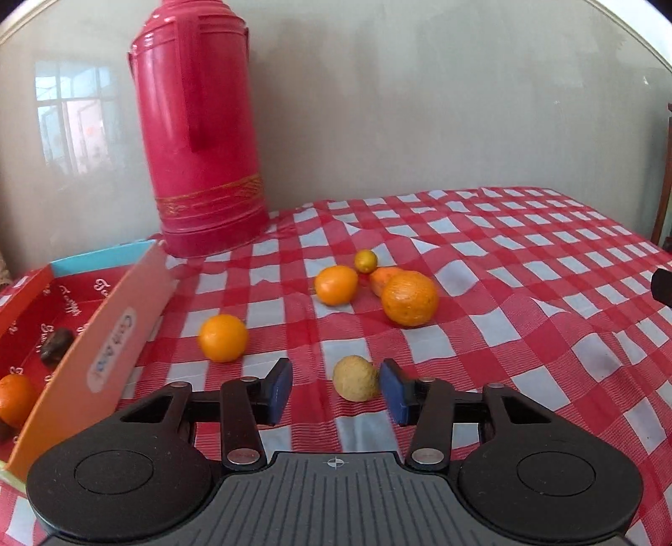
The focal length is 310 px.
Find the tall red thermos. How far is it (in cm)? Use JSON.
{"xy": [198, 126], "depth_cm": 27.4}
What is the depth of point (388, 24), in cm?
36.6
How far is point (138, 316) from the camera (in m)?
0.215
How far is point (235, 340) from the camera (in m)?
0.198
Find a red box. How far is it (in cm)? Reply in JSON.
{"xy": [114, 331], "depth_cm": 17.8}
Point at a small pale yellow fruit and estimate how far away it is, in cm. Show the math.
Position in the image: (355, 378)
Edge pixels: (353, 355), (357, 402)
Size in pixels = √((357 - 353)² + (402 - 355)²) = 47 px
True size ≈ 2.6 cm
Depth = focal length · true size / size in pixels = 310 · 2.6 / 47 = 17.1 cm
